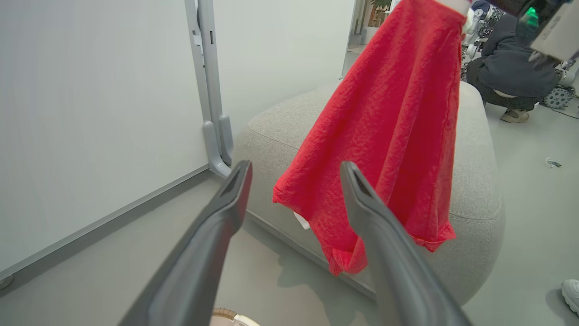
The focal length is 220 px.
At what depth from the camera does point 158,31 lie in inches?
20.19

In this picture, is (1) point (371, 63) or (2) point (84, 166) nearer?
(1) point (371, 63)

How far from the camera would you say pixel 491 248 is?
30.6cm

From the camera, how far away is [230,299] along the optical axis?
1.602 feet

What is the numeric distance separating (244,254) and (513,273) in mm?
752

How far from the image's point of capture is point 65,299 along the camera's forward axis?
1.476ft

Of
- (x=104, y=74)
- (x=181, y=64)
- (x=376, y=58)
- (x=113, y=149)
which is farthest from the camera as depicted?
(x=181, y=64)

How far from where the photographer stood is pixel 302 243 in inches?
18.97

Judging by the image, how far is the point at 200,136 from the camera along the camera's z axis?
0.719 meters

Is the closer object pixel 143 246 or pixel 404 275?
pixel 404 275

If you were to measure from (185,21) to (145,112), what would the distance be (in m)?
0.255

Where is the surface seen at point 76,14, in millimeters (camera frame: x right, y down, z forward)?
(-401, -266, 385)

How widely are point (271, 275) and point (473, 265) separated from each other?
415mm

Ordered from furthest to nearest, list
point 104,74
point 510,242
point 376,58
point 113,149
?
point 510,242, point 113,149, point 104,74, point 376,58

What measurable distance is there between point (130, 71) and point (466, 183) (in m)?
0.709

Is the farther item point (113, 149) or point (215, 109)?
point (215, 109)

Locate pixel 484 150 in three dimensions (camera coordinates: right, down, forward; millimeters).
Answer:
(398, -12, 436)

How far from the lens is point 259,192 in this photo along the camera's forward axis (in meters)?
0.499

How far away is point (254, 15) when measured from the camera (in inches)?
28.21

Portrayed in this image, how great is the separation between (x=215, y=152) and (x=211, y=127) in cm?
9.7

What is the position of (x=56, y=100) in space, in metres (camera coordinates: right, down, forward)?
(-0.457, -0.109, 0.407)

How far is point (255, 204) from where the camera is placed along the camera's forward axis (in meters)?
0.528

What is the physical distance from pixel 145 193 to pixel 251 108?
465mm
